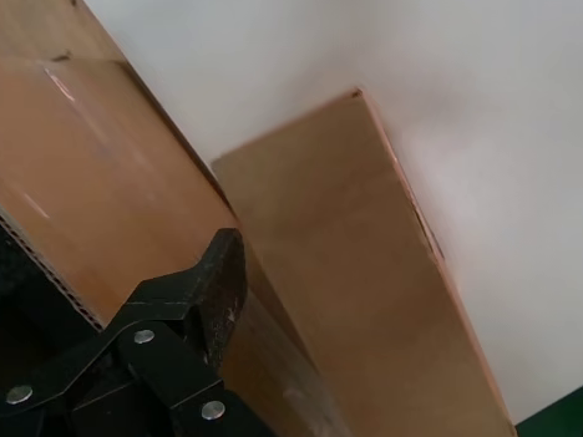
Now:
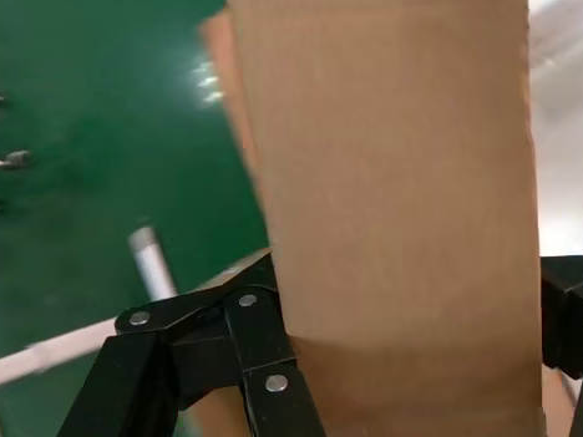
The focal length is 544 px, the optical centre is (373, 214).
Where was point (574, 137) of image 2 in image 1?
out of view
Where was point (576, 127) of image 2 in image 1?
out of view
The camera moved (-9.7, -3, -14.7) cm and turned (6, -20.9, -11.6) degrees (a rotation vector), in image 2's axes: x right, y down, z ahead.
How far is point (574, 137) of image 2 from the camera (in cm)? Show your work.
Same point in image 1: out of view, so can't triangulate
Estimated depth ≈ 46.9 cm
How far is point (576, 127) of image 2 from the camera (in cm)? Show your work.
Same point in image 1: out of view, so can't triangulate
Estimated depth ≈ 46.7 cm
